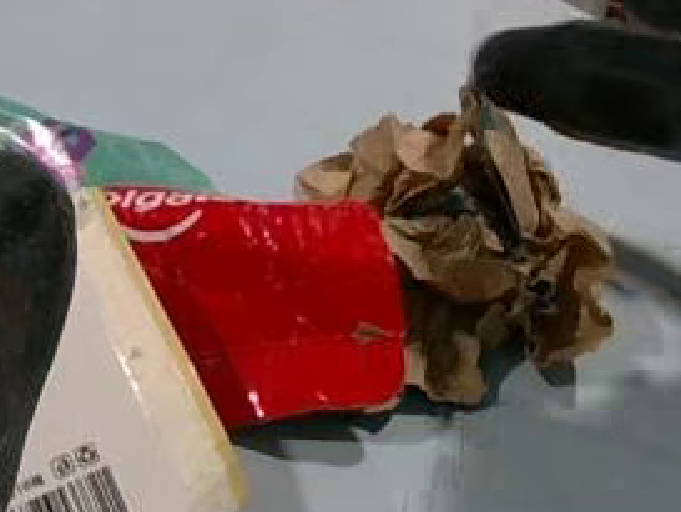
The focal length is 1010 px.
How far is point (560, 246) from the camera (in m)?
0.261
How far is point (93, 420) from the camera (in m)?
0.183
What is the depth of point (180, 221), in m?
0.240
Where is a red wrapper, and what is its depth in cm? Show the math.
Position in the image: (265, 305)
Endpoints: (248, 201), (278, 421)
Span in pixels = sqrt((278 - 248)^2 + (421 - 201)^2) = 222 px
True span: about 5.2 cm
Depth = focal length * true span / span in pixels = 1010 * 5.2 / 222 = 23.7 cm
